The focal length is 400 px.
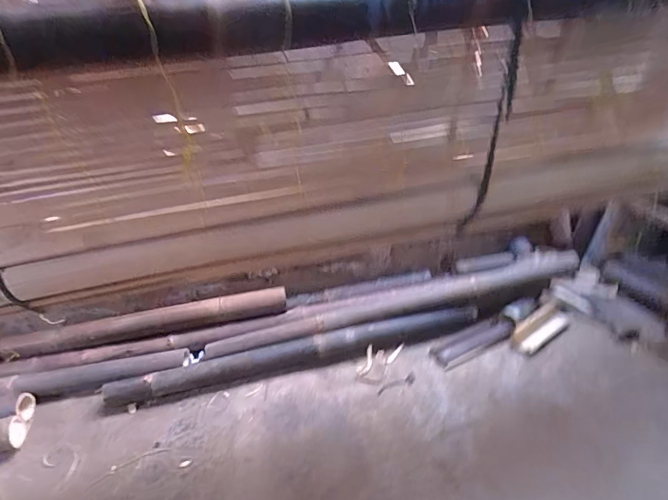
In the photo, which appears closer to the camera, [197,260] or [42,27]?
[42,27]

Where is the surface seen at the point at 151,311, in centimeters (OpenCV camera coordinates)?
(-57.4, 19.4, 125.8)

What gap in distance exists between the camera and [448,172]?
766mm

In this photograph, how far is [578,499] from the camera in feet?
2.68

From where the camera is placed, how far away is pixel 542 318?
123.2 cm

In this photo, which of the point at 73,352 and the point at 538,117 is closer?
the point at 538,117

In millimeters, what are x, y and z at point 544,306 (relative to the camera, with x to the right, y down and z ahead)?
(664, 177, 1259)

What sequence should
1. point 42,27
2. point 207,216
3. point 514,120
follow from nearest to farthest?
point 42,27 → point 207,216 → point 514,120

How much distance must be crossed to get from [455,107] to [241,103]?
43.3 cm

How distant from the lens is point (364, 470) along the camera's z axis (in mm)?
932

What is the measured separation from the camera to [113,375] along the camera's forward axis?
116.0 cm

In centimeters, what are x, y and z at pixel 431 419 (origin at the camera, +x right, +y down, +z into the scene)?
(25.2, 43.9, 103.2)

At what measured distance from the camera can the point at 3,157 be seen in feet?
2.16

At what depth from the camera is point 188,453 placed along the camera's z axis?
1.00 metres

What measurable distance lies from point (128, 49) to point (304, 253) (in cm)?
44.8

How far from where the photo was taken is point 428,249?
134.9 cm

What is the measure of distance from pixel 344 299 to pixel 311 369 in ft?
0.89

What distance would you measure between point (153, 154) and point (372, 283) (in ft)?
2.82

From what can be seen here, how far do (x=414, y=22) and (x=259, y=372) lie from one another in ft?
3.14

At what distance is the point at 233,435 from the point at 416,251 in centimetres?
79.1

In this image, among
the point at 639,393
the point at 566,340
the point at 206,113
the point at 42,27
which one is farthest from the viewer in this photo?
the point at 566,340

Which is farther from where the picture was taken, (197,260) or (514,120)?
(514,120)

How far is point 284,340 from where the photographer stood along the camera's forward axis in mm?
1206
